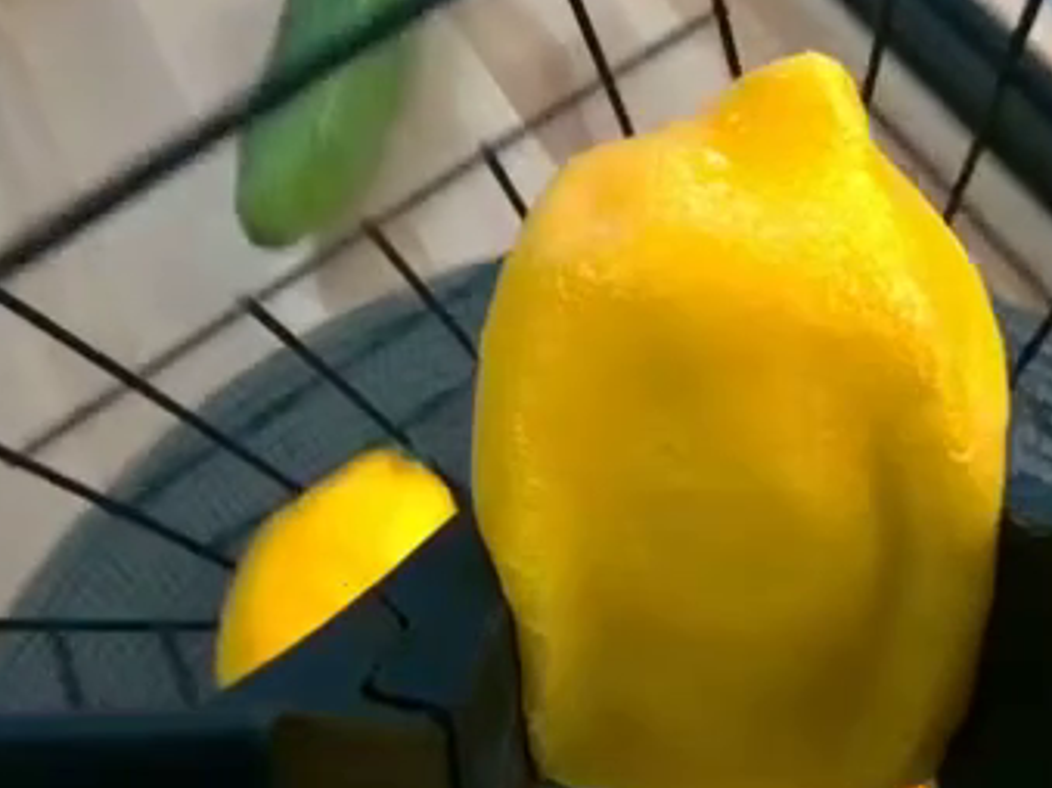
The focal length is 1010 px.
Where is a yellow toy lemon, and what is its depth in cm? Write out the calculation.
Pixel: (743, 429)
Edges: (476, 437), (1003, 437)
Apparent size = 1003 − 476 = 527 px
Real size ≈ 4.1 cm
Distance from the camera = focal length × real size ÷ apparent size = 1010 × 4.1 ÷ 527 = 7.9 cm
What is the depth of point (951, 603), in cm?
7.9
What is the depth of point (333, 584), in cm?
20.2
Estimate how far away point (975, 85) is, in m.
0.27
